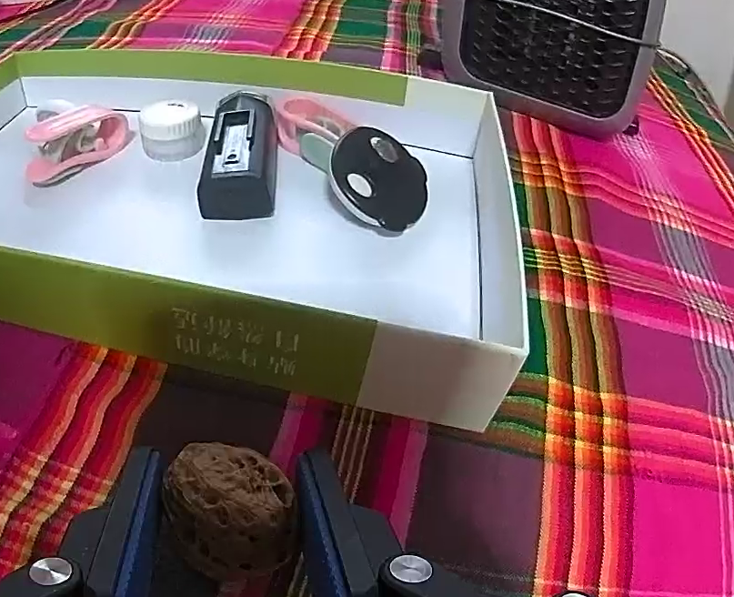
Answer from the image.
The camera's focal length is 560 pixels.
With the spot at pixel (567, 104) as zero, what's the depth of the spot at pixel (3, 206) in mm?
-82
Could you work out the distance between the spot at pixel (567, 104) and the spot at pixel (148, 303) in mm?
240
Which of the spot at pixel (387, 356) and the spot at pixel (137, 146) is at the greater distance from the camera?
spot at pixel (137, 146)
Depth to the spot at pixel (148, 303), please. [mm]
133
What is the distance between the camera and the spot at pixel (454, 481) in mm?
142
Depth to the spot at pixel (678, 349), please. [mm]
189
